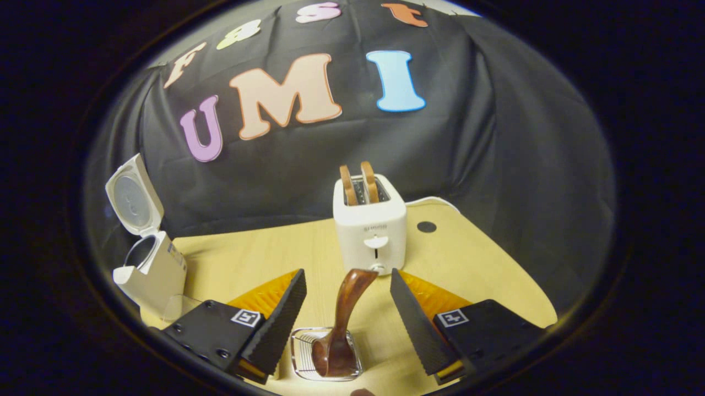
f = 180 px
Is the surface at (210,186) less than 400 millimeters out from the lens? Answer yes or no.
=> No
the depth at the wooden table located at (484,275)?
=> 271 millimeters
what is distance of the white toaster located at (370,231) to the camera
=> 271 millimeters
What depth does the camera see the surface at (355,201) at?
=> 344 millimeters
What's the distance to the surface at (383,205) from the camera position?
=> 291 millimeters
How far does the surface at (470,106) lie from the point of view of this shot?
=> 479 millimeters
